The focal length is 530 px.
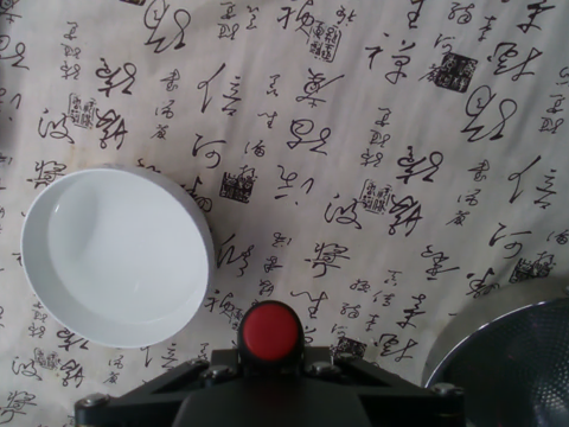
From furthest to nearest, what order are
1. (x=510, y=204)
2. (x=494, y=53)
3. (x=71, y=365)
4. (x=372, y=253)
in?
(x=71, y=365) > (x=372, y=253) > (x=510, y=204) > (x=494, y=53)

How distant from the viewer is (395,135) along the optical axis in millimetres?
507

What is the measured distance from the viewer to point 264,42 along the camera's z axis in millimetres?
494

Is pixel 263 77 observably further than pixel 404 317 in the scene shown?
No

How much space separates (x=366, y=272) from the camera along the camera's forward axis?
55.6 cm

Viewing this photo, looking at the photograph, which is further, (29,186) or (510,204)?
(29,186)

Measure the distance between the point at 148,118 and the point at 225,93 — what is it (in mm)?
83

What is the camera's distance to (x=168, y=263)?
0.560m

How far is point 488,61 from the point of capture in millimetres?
476

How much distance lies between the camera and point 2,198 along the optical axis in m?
0.579

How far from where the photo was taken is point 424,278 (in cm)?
55.0

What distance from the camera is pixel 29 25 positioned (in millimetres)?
513

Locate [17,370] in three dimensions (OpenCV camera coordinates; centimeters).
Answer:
(-32.5, 19.1, 65.4)

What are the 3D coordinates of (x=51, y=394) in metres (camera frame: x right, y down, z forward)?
(-0.285, 0.221, 0.658)

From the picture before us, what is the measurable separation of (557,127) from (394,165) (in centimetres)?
14.7

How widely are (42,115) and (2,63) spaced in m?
0.061

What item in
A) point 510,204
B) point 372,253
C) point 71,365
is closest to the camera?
point 510,204

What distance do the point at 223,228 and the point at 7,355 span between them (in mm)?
323

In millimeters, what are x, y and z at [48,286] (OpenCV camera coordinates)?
(-237, 73, 538)

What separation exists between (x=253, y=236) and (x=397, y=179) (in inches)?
6.24

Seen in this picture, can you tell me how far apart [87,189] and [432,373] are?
14.58 inches

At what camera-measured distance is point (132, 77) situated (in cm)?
51.9
